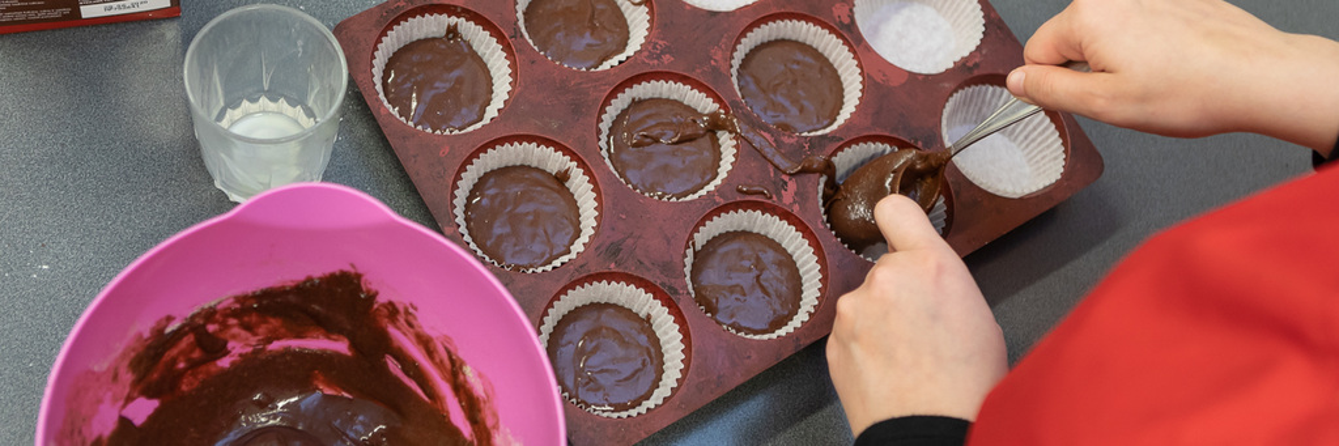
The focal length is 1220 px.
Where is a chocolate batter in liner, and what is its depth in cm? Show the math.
Pixel: (613, 347)
Edges: (549, 304), (675, 389)
Apparent size = sqrt((675 - 549)**2 + (389 - 304)**2) = 152 px
Actual size ~ 6.8 cm
Depth = focal length * actual size / apparent size = 1220 * 6.8 / 152 = 54.6 cm
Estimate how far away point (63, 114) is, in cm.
52.4
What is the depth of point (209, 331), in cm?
45.0
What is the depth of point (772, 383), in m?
0.558
